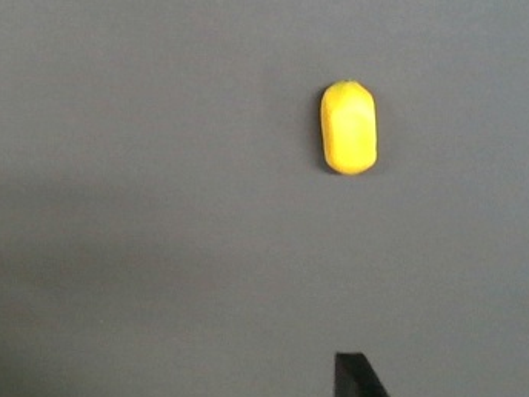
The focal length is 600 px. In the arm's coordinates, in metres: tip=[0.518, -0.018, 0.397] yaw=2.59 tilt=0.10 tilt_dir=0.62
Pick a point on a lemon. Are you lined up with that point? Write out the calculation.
Lemon: pixel (349, 126)
Where the gripper would land: (197, 123)
Error right in the image ≈ 0.131 m
Error up in the image ≈ 0.002 m
Image right, in the arm's axes = (cos(yaw), sin(yaw)) = (cos(2.59), sin(2.59)) = (-0.852, 0.524)
Image up, in the arm's axes = (-sin(yaw), cos(yaw)) = (-0.524, -0.852)
Move = error right · image right + error up · image up = 0.131 · (-0.852, 0.524) + 0.002 · (-0.524, -0.852) = (-0.113, 0.067) m
New position = tip + move = (0.518, -0.018) + (-0.113, 0.067) = (0.405, 0.049) m
Distance to move = √((-0.113)² + 0.067²) = 0.131 m
Lined up (within 0.02 m)? 0.131 ≥ 0.02, so no
